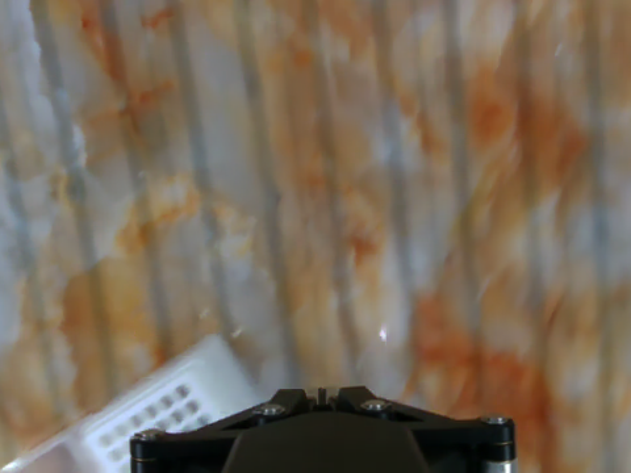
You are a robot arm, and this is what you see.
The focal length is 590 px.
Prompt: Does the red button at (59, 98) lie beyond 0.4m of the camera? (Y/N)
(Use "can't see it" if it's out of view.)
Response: can't see it

Prompt: How far into the scene is the white gridded plastic tip holder at (159, 410), counting from the camera, in m? (Use "can't see it" if it's out of view.)
Response: 0.338

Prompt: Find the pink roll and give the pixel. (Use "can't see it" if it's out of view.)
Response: can't see it

